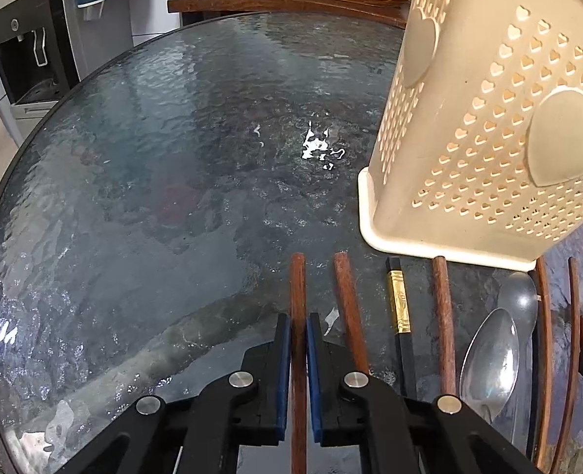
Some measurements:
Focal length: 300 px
> If I'm looking through this camera, how far away is the wooden chopstick @ (x=298, y=287) in centimeters?
13.8
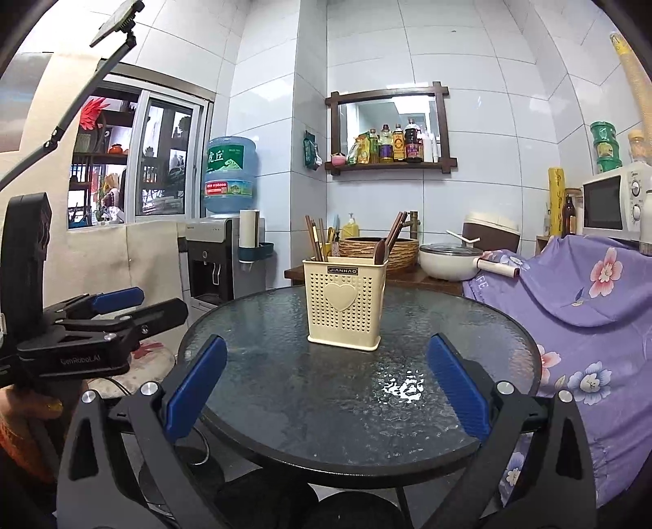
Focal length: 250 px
> If I'm looking through this camera, how far away is the spoon @ (x=383, y=248) in centimeters?
38.9
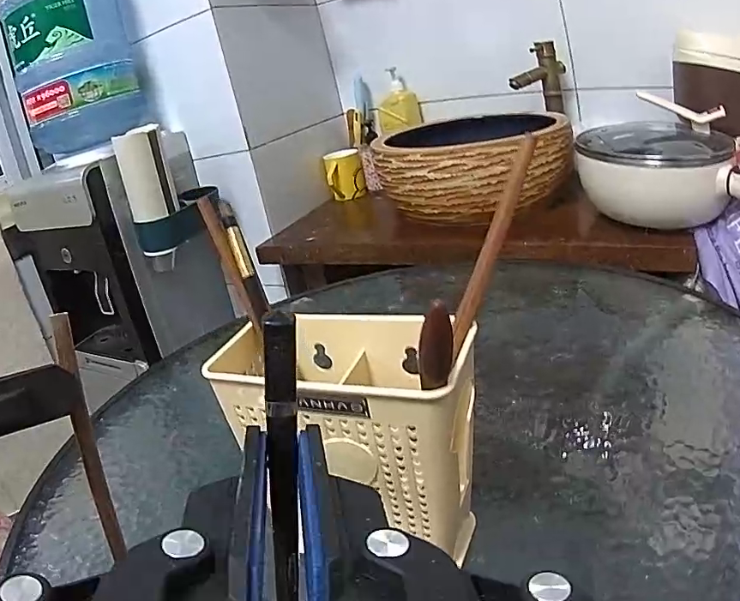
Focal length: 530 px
> If I'm looking through this camera, how far away is the black chopstick @ (x=284, y=521) in centimeters?
11.0
